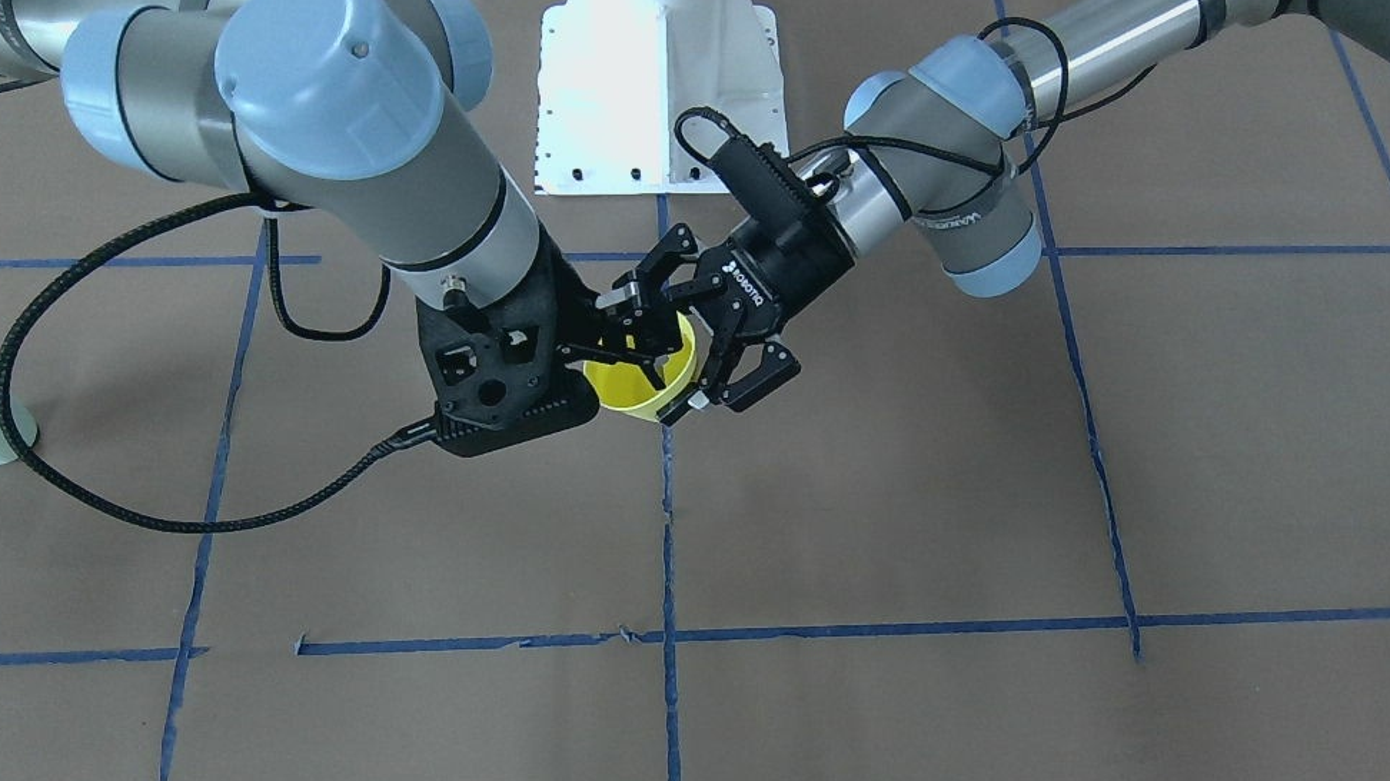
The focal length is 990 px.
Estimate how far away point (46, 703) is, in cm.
78.7
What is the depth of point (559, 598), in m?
0.846
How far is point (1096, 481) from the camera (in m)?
0.918
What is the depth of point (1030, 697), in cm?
82.5
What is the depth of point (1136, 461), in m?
0.925
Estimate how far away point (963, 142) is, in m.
0.657
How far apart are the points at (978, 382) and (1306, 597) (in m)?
0.348
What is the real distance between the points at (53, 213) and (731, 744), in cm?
85.2
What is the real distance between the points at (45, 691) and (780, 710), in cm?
59.2
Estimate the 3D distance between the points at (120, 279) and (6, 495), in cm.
23.7
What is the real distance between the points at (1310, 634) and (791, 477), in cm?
47.2
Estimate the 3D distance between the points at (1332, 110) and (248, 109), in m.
1.182
